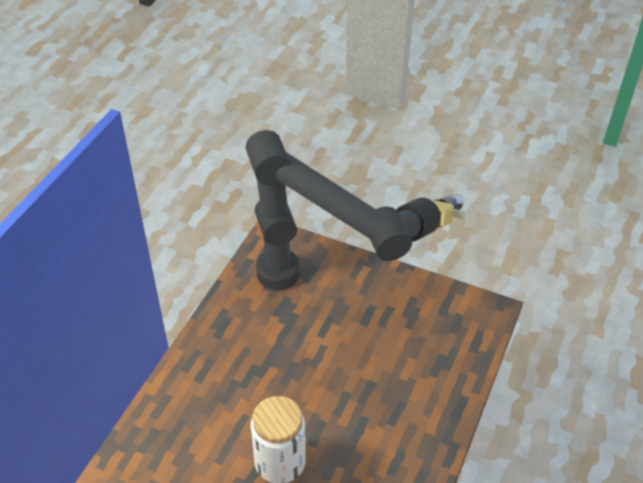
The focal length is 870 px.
- viewer distance to the spot at pixel (315, 219): 2.96 meters.
- the spot at pixel (254, 399) to the jar @ (278, 439) straight line: 0.20 meters.
- depth of the jar @ (278, 439): 1.19 meters.
- the spot at pixel (84, 401) distance from lens: 1.87 meters.
